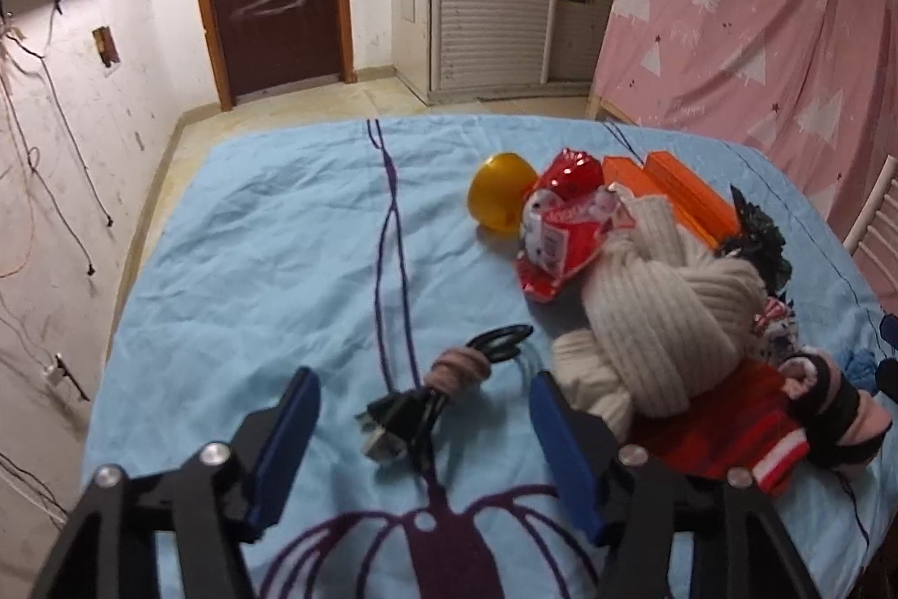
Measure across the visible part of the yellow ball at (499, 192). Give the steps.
Real size ≈ 4.3 cm
Opposite edges: (485, 232), (514, 152)
Apparent size = √((514 - 485)² + (232 - 152)²) = 85 px
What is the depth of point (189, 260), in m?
0.186
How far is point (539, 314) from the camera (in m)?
0.169
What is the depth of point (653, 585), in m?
0.041
